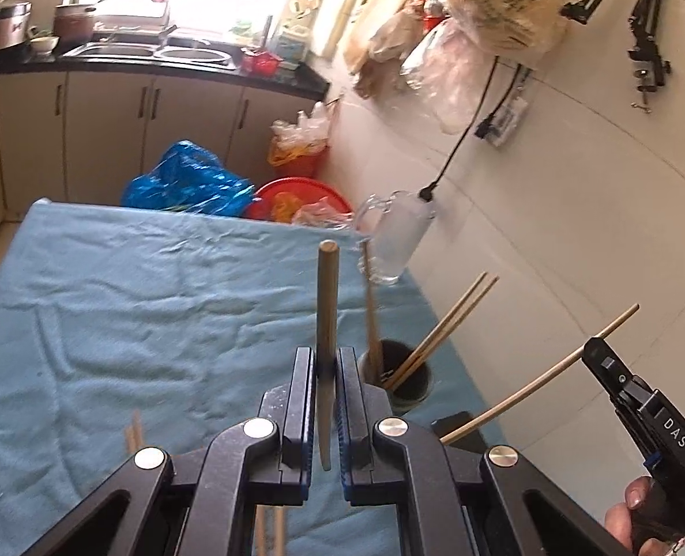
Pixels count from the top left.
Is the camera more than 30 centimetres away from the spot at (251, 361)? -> Yes
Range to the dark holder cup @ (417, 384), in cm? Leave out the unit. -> 37.1
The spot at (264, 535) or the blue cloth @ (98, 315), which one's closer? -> spot at (264, 535)
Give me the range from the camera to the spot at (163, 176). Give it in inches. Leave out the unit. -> 32.8
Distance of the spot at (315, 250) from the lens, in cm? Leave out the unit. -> 62.3
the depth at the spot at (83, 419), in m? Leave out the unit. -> 0.262
